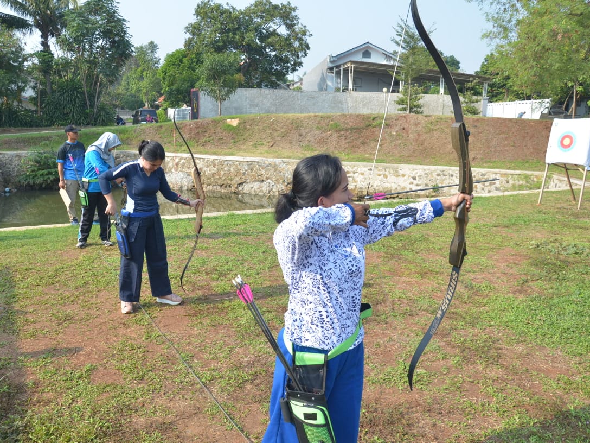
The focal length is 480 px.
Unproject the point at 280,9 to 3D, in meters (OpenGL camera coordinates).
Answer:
(-1.13, 15.95, -35.99)

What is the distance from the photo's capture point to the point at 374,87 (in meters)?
35.3

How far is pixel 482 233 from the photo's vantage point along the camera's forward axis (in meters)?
7.66

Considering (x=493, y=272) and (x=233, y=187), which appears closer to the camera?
(x=493, y=272)

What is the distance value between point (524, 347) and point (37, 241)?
6881mm

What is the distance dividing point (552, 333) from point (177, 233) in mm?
5706

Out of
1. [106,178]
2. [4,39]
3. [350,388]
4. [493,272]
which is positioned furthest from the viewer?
[4,39]

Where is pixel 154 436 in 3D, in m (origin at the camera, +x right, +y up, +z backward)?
(-0.85, -1.30, -2.88)

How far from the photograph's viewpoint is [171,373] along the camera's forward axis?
3587 millimetres

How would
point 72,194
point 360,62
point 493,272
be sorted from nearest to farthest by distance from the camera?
point 493,272
point 72,194
point 360,62

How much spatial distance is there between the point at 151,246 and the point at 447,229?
5.23 m

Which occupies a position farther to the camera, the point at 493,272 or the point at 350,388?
the point at 493,272

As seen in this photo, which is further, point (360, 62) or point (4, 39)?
point (360, 62)

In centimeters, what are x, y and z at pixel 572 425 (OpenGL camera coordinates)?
(169, -124, -294)

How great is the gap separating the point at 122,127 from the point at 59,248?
1915cm

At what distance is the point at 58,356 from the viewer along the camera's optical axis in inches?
149

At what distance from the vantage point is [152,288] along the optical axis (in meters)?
4.85

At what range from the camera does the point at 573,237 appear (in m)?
7.16

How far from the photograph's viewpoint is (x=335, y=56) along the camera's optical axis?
116 ft

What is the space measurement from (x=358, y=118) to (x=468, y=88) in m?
11.4

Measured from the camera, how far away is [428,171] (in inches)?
644

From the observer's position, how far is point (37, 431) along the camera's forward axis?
112 inches

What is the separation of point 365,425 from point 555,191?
10.7 metres
